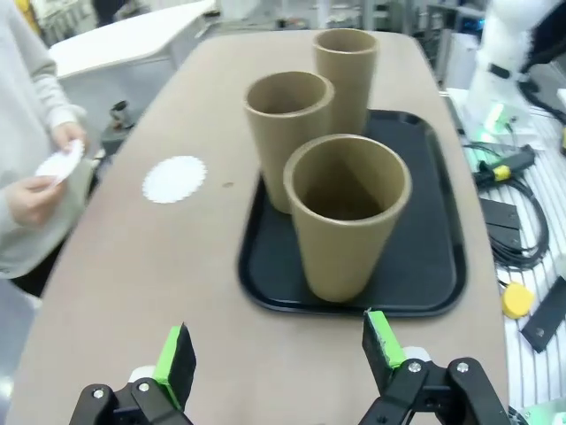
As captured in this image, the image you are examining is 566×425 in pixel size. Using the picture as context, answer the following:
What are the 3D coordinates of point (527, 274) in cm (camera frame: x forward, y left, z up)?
(44.9, -44.4, -10.6)

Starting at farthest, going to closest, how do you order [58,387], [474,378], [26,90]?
[26,90]
[58,387]
[474,378]

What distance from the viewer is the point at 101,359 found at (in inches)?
11.80

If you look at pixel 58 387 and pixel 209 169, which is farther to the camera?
pixel 209 169

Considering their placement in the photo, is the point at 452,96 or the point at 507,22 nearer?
the point at 507,22

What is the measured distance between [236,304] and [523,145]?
0.71 metres

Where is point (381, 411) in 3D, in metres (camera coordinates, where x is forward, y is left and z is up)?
(0.079, -0.029, -0.057)

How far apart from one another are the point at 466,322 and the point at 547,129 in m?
0.78

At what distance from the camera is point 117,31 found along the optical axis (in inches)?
44.41

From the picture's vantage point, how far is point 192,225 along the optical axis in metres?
0.41

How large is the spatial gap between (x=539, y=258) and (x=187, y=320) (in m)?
0.60

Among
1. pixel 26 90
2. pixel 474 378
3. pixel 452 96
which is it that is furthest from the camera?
pixel 452 96

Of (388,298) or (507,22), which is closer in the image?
(388,298)

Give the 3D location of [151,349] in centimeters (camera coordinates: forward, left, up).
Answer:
(30.7, 14.0, -14.4)

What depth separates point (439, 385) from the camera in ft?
0.29

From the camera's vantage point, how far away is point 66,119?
18.91 inches

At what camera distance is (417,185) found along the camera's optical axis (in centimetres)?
40.6

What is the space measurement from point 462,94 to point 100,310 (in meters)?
0.96

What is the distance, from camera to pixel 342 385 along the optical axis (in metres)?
0.27

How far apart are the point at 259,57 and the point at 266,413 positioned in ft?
2.27

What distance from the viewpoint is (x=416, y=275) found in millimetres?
328

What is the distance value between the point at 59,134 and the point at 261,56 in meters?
0.47

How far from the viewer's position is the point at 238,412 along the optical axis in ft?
0.87
